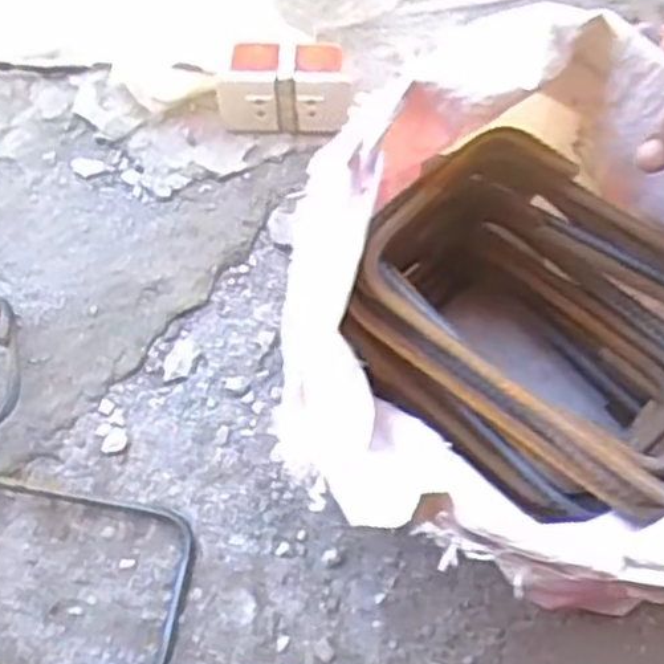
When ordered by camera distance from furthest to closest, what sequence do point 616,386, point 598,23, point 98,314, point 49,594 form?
point 98,314 > point 49,594 > point 616,386 > point 598,23

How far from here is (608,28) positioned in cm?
44.0

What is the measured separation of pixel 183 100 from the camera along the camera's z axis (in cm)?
81.3

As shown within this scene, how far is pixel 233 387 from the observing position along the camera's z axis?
74.9cm

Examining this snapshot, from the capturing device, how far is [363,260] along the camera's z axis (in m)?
0.509

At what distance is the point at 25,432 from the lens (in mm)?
736

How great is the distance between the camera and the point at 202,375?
0.751 m

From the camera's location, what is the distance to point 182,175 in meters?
0.803

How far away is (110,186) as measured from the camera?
812mm

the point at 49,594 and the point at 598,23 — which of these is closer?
the point at 598,23

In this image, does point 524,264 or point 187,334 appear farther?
point 187,334

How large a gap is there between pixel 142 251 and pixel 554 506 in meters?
0.450

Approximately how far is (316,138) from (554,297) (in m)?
0.295

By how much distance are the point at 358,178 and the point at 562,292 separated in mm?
219

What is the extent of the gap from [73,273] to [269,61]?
25.8 centimetres

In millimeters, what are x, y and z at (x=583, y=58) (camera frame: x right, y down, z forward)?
(144, -156, 488)

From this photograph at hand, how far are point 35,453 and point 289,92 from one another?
14.91 inches

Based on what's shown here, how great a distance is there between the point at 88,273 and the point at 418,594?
15.92 inches

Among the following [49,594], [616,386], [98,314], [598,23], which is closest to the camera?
[598,23]

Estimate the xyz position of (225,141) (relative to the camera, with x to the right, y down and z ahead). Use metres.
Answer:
(-0.099, -0.179, 0.812)

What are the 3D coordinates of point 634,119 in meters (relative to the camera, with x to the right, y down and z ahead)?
(0.166, -0.117, 0.469)

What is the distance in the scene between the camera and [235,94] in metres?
0.771

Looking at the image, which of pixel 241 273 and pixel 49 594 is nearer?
pixel 49 594
